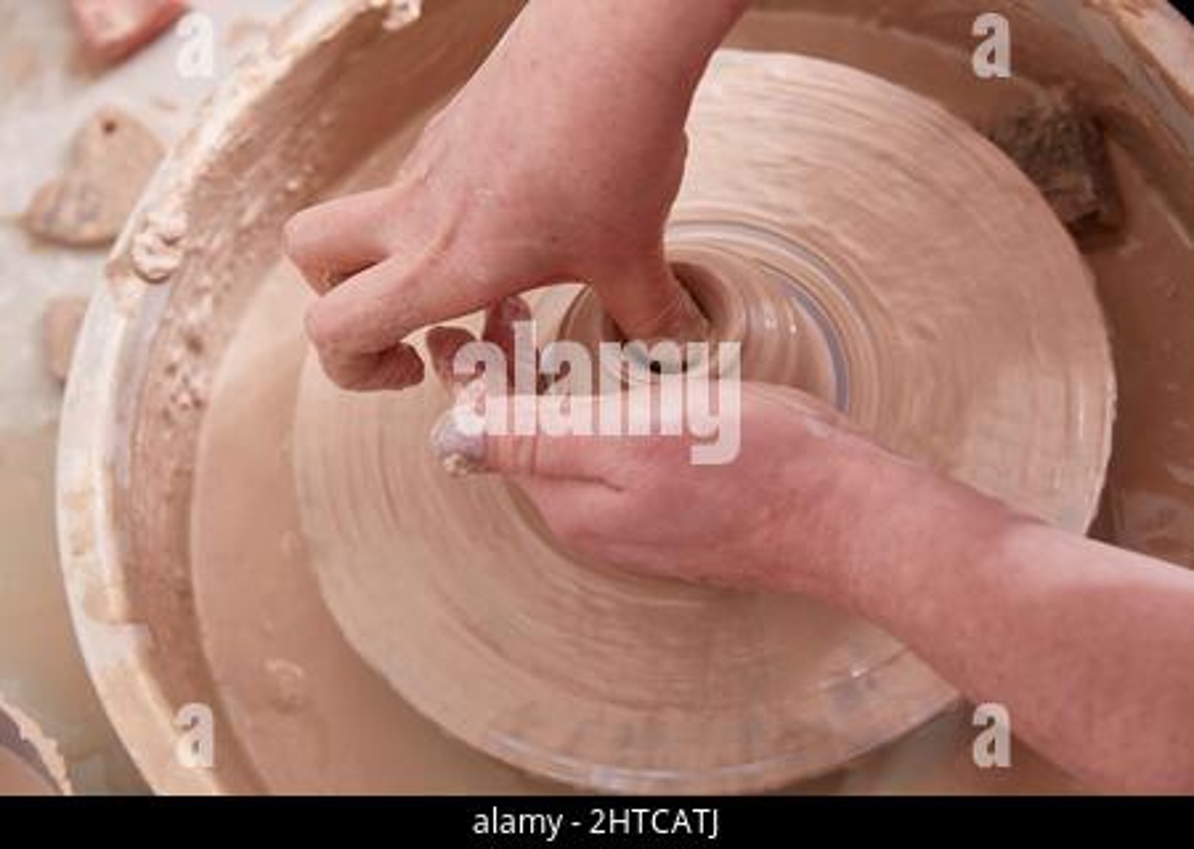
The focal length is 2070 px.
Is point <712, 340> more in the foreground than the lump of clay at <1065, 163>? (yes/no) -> yes
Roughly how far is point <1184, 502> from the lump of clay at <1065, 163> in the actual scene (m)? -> around 0.133 meters
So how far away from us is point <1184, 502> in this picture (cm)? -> around 73.4 centimeters
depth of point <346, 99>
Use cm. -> around 77.5 centimeters
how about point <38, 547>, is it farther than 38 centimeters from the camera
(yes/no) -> yes
